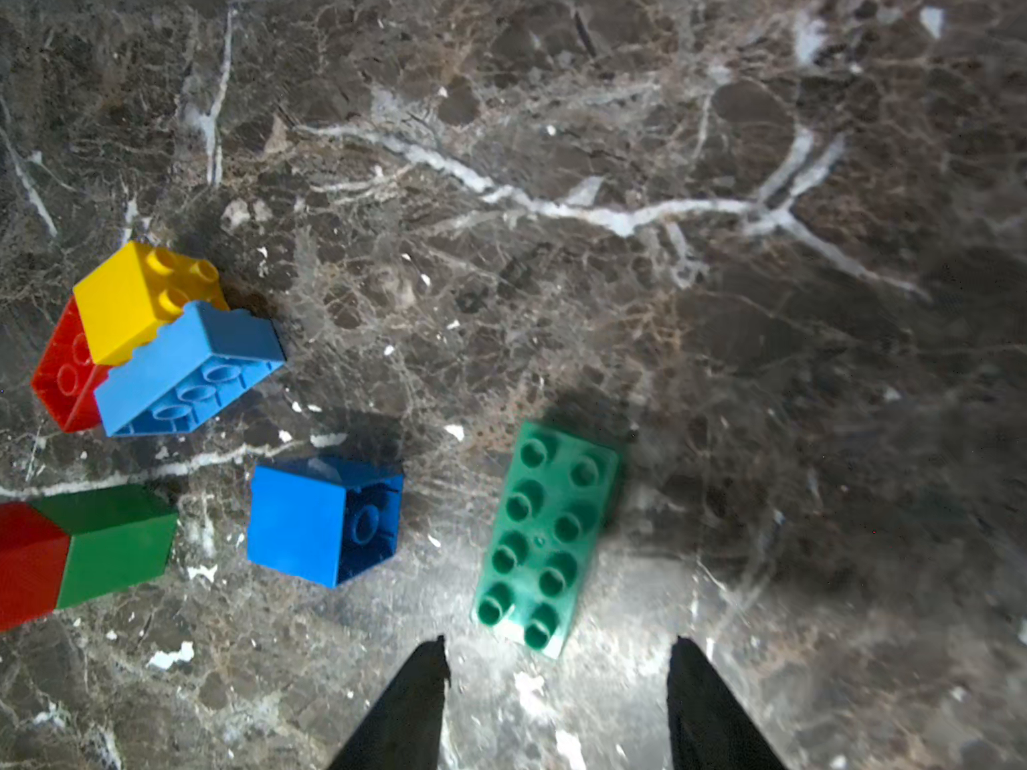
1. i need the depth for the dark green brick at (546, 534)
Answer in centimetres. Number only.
13.8
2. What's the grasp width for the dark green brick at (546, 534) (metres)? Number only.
0.032
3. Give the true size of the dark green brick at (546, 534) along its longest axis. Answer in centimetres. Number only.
6.1
